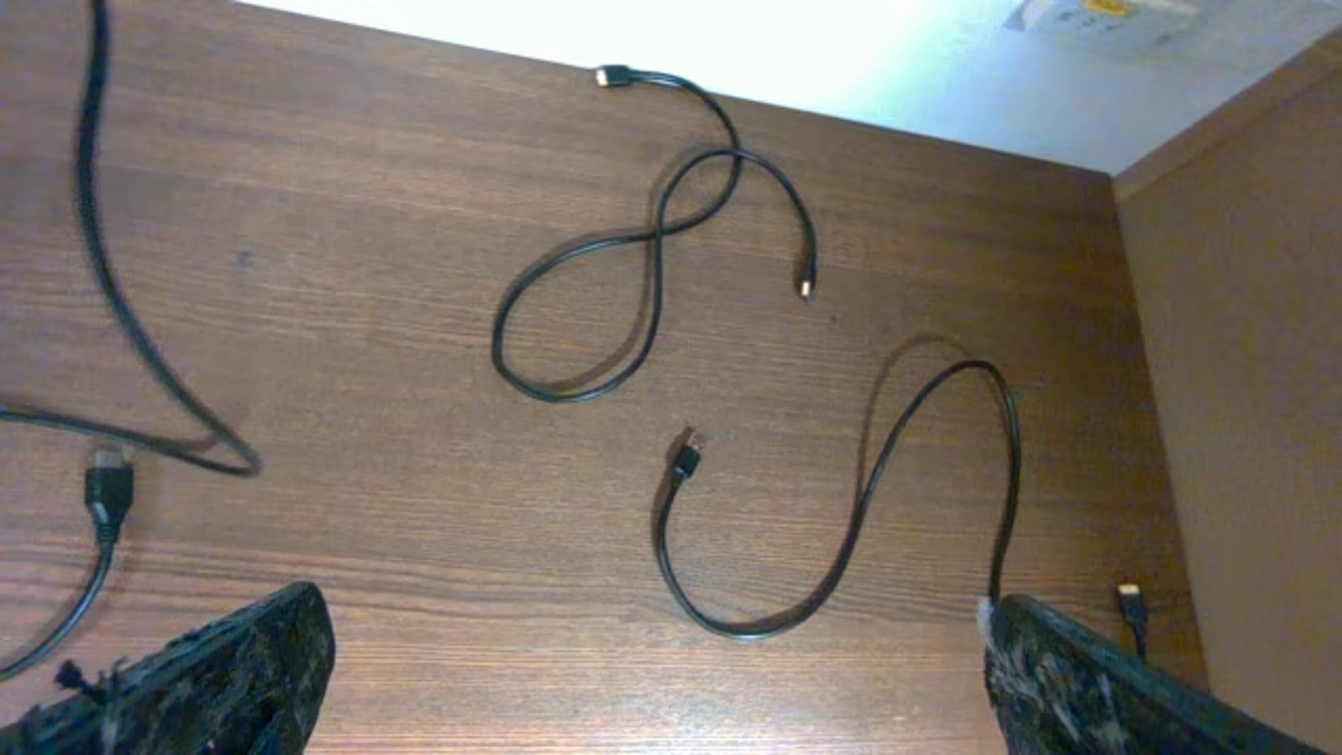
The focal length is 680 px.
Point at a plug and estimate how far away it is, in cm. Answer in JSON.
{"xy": [110, 479], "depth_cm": 38.2}
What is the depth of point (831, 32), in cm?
51.4
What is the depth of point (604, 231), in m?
0.513
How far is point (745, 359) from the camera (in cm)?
51.1
